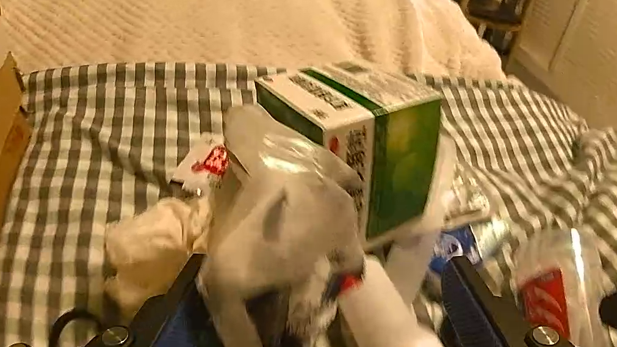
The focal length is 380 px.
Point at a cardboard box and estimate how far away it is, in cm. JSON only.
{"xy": [375, 120], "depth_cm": 16.6}
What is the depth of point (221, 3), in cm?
36.3
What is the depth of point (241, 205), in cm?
10.2
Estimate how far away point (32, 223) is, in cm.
18.3
